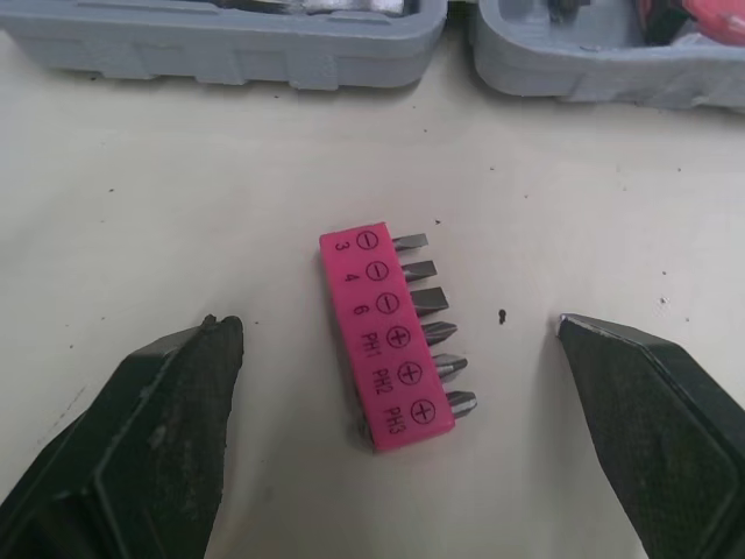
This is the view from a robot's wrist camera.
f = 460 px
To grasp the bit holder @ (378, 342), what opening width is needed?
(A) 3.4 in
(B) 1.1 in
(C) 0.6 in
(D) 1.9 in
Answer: C
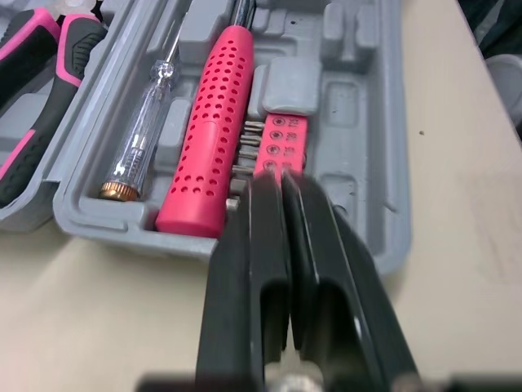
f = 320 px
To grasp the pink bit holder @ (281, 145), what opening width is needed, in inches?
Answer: 0.7 in
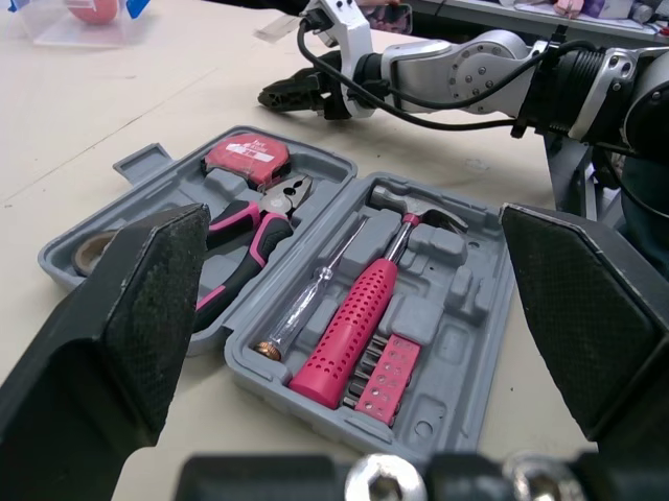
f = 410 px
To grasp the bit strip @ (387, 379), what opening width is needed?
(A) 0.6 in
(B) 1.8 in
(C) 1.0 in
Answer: A
